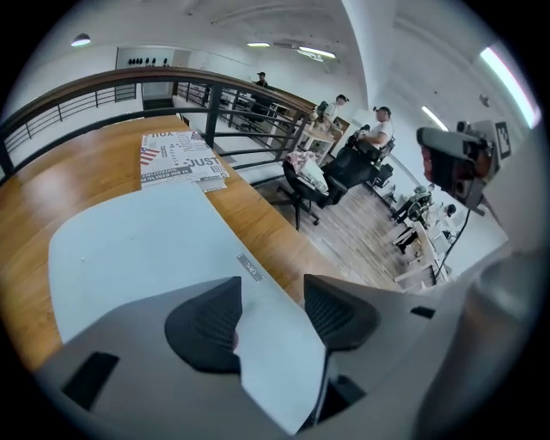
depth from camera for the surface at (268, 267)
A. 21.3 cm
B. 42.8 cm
A
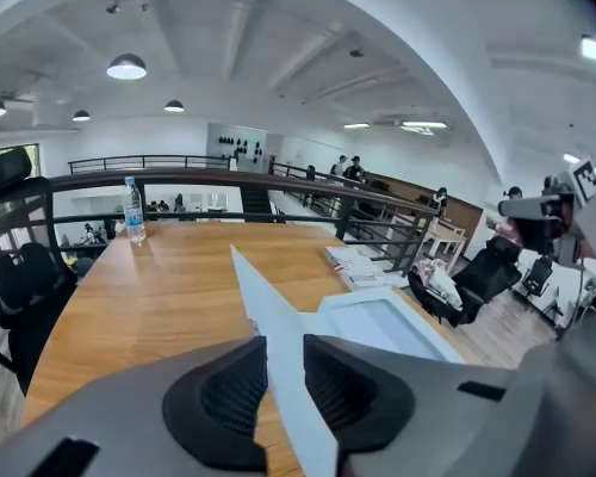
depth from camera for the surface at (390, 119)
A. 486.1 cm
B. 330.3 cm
A
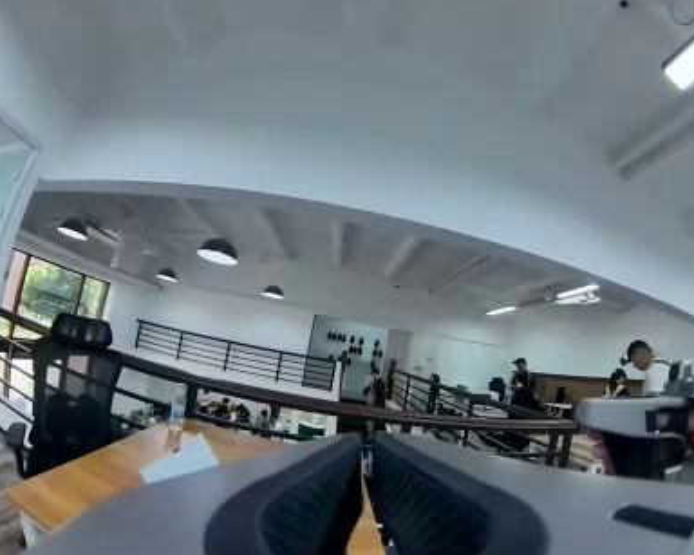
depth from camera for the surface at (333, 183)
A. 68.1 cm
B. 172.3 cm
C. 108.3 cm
B
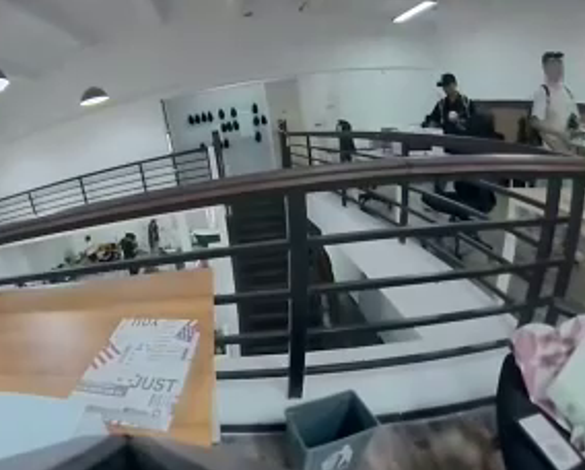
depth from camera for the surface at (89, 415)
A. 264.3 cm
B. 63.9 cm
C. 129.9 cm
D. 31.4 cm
D
